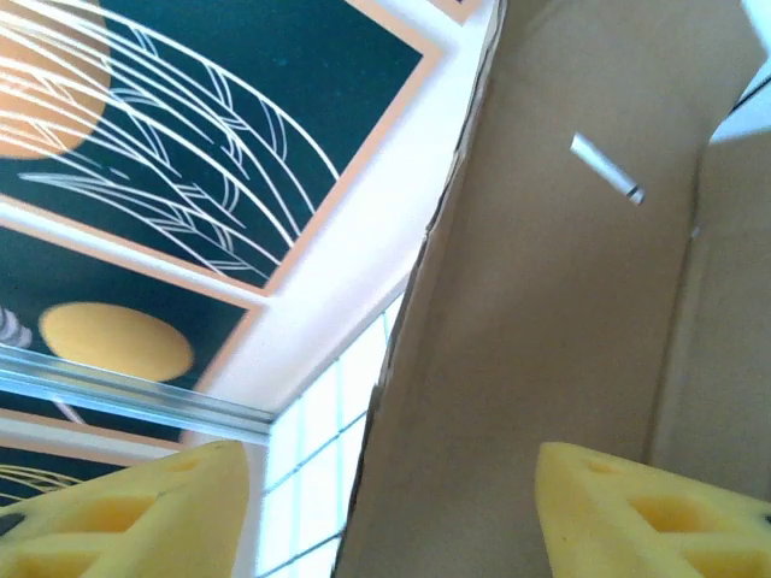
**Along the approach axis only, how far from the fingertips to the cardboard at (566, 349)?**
I'd say 0.096 metres.

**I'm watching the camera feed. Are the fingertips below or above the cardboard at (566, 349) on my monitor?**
The fingertips appear below the cardboard at (566, 349) in the picture.

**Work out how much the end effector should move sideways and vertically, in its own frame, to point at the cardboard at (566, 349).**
Go 0.074 metres right and 0.036 metres down.

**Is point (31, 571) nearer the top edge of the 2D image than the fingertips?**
No.

